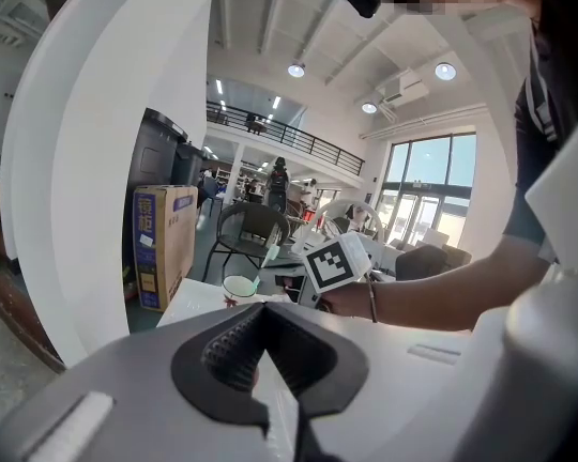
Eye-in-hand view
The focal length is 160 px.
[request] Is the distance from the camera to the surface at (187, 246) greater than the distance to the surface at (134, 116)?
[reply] yes
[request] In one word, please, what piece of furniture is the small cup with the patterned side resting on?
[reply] Table
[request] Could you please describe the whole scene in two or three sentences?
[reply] A wide-angle view shows a bright indoor space with a high white ceiling, an upper level with a dark railing, and tall windows. In the foreground, dark gripper fingers sit in front of a white table, while a person's arm reaches in from the right near a white block with a black-and-white square marker. Chairs, a tall cardboard box and dark bins can be seen beyond the table.
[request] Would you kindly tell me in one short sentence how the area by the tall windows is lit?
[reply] It is brightly lit by daylight coming through the glass.
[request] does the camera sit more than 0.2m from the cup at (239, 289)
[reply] yes
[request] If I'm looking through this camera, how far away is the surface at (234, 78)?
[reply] approximately 4.175m
